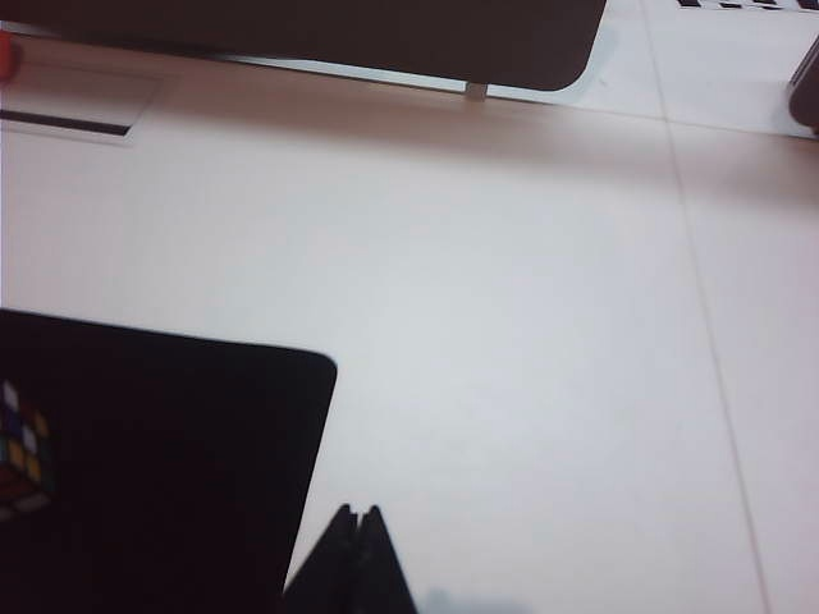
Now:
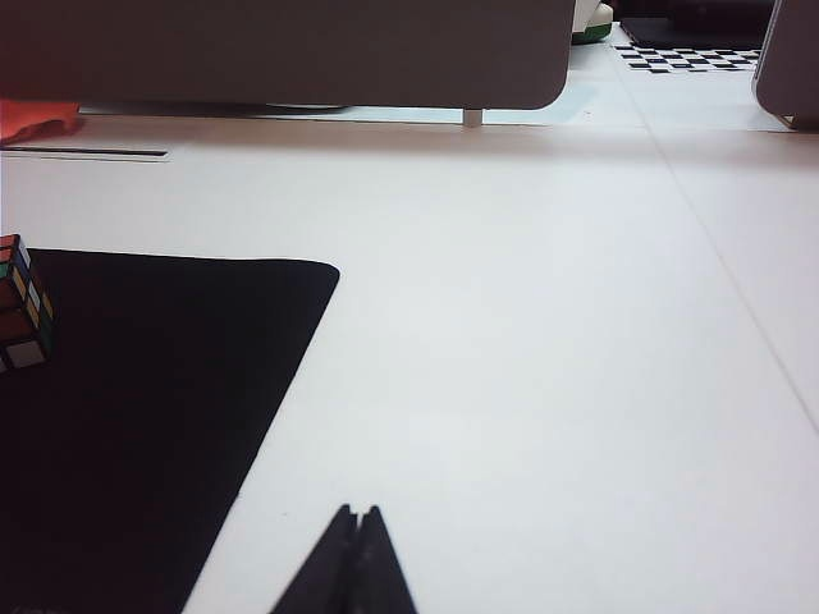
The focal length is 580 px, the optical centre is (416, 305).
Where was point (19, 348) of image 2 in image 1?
[25, 502]
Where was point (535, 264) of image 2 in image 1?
[535, 359]
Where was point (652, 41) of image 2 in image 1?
out of view
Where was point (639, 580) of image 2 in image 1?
out of view
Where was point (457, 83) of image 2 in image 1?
[464, 55]
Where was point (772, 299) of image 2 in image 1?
[756, 427]
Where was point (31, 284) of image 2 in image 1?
[24, 430]
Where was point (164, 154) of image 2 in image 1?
[125, 131]
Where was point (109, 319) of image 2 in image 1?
[104, 436]
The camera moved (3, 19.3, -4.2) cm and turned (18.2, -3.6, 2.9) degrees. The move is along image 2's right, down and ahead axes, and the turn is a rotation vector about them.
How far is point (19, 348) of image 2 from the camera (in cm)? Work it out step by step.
Match in image 1: (25, 502)
Lens distortion: small
Without the rotation = (25, 502) rotated by (-18.2, 3.6, -2.9) degrees = (27, 750)
Disparity in y = 750 - 348 = 402 px
Pixels from centre = 750 - 305 = 445 px
Depth = (focal length · move down - pixels from centre · move ahead) / disparity = (580 · 19.3 - 445 · (-4.2)) / 402 = (11194 - (-1869)) / 402 = 13063 / 402 = 32.5 cm
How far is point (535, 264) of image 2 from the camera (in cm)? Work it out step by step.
Match in image 1: (535, 359)
Lens distortion: small
Without the rotation = (535, 359) rotated by (-18.2, 3.6, -2.9) degrees = (594, 552)
Disparity in y = 552 - 264 = 288 px
Pixels from centre = 552 - 305 = 247 px
Depth = (focal length · move down - pixels from centre · move ahead) / disparity = (580 · 19.3 - 247 · (-4.2)) / 288 = (11194 - (-1037.4)) / 288 = 12231.4 / 288 = 42.5 cm
